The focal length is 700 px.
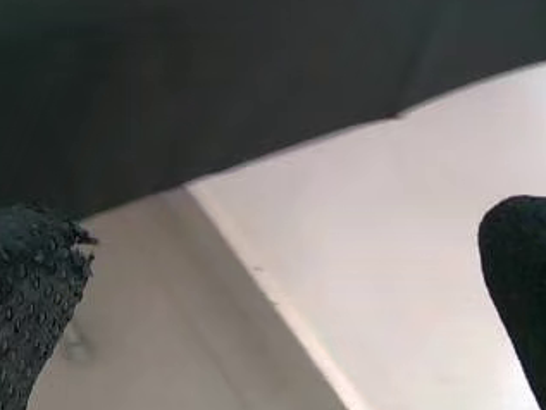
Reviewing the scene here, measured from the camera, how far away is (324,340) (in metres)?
0.876

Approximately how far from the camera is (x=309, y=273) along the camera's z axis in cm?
84.9

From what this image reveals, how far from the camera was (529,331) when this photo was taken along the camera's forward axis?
0.293 ft

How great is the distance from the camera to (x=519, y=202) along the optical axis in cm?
9.6

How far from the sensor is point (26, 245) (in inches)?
3.17

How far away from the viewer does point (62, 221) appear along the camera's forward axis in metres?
0.092

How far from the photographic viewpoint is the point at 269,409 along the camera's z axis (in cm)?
92.0

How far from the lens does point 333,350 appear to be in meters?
0.873

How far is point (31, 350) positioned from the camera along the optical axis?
0.268 feet
